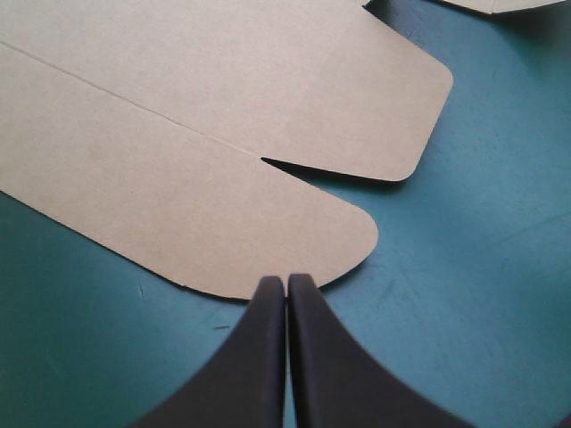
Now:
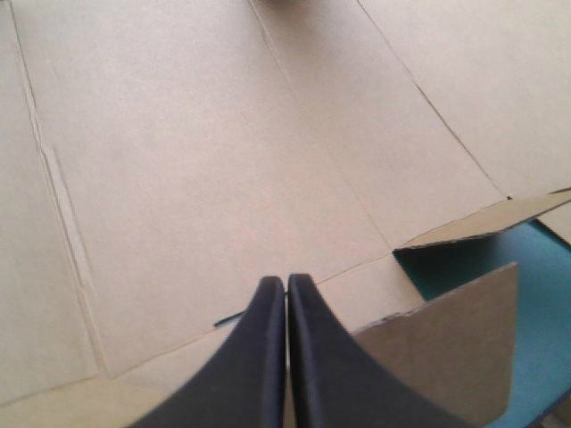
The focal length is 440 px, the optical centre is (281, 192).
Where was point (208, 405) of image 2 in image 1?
on the gripper
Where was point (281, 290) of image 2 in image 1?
on the gripper
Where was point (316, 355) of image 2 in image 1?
on the gripper
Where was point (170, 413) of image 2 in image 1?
on the gripper
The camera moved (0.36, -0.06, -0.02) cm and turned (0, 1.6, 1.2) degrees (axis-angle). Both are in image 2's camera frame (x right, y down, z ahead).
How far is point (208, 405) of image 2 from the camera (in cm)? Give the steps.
Same point in image 1: it moves with the camera, so can't triangulate
Estimated depth ≈ 6.3 cm
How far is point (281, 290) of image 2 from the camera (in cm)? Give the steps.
Same point in image 1: it moves with the camera, so can't triangulate
Estimated depth ≈ 10.5 cm
